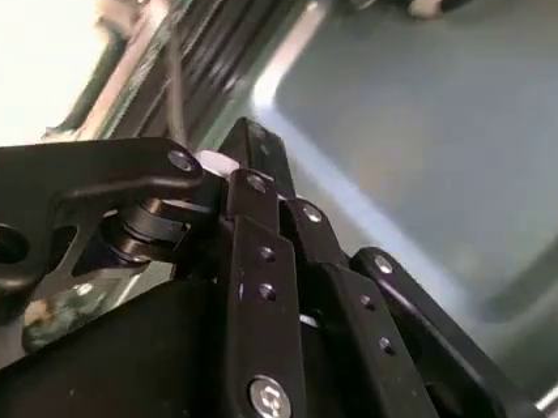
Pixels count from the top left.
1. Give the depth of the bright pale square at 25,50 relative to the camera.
Around 0.144 metres
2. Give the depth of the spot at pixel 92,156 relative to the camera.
Around 0.092 metres
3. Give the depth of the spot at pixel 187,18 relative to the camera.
Around 0.176 metres
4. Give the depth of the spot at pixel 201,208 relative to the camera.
Around 0.108 metres
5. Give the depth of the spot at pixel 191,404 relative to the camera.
Around 0.066 metres
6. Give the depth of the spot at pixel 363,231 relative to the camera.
Around 0.175 metres
